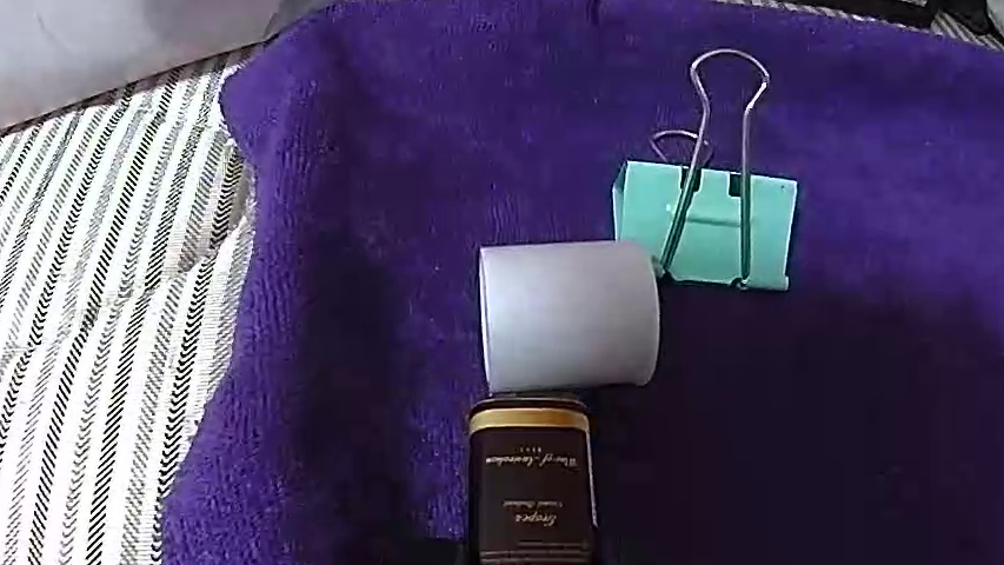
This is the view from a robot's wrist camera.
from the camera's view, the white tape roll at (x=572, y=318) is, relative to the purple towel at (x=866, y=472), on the left.
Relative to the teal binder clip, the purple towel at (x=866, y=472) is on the right in the image.
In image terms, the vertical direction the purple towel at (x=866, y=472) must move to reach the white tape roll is up.
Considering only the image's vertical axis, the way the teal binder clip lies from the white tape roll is up.
